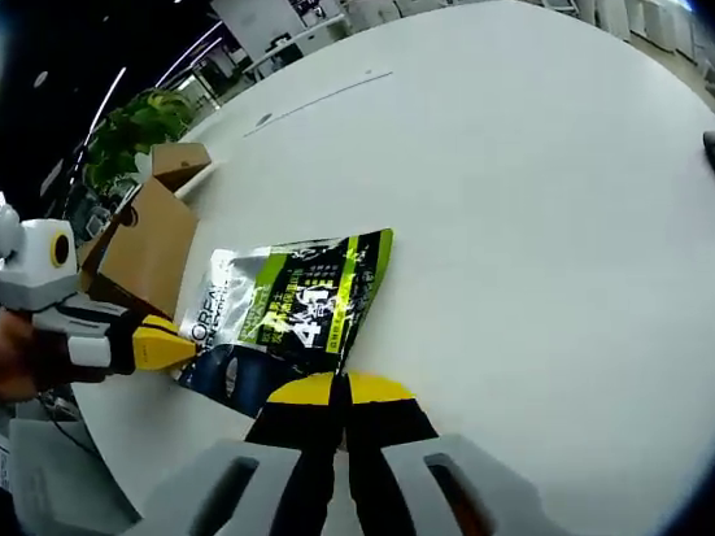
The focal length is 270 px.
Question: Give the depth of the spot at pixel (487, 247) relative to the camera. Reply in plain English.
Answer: Seen from the camera, the spot at pixel (487, 247) lies at a depth of 13.2 centimetres.

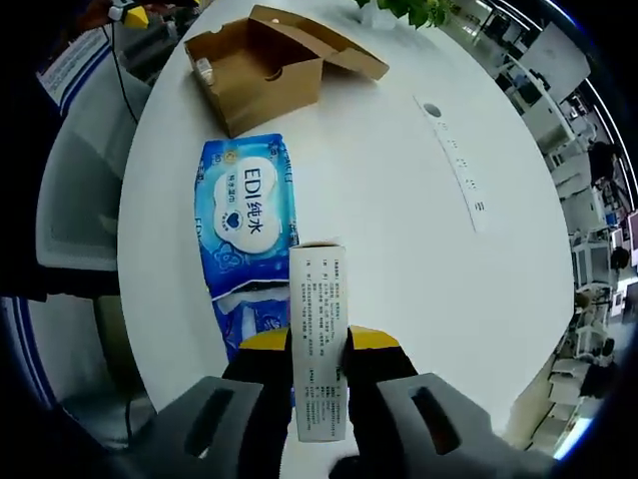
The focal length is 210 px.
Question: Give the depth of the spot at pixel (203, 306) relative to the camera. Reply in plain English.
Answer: Seen from the camera, the spot at pixel (203, 306) lies at a depth of 21.9 centimetres.

